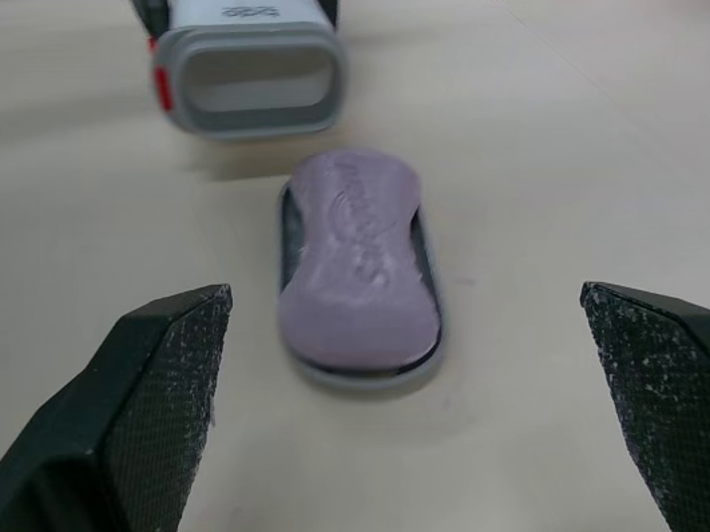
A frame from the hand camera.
Prompt: From where the camera sits, does the spot at pixel (412, 206) lie nearer than the spot at pixel (169, 444)? Reply YES or NO.
Response: NO

Prompt: Distance of the flat grey drainer at (425, 255) from the lens, in millimeters? Number only.
Response: 182

Prompt: Depth to the spot at pixel (329, 286), please. (in millimeters) Number only.
Response: 146

Prompt: Depth to the spot at pixel (159, 80), please. (in millimeters) Number only.
Response: 178

